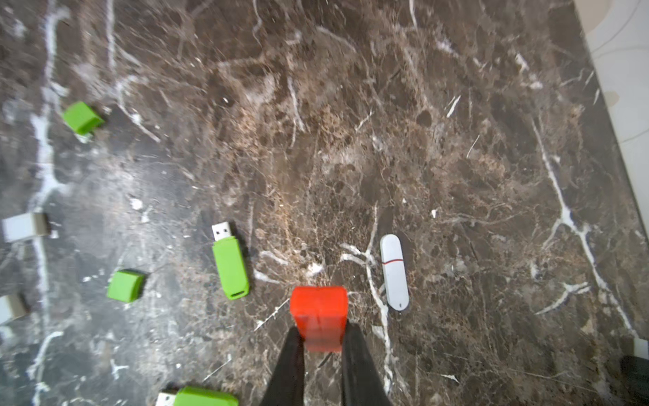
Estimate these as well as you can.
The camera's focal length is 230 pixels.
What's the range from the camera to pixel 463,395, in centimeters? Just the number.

20.7

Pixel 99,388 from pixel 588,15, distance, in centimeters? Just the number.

60.6

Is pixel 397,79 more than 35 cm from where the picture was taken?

No.

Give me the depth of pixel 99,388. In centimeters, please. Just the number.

16.7

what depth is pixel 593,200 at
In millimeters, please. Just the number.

250

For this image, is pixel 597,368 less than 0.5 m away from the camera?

Yes.

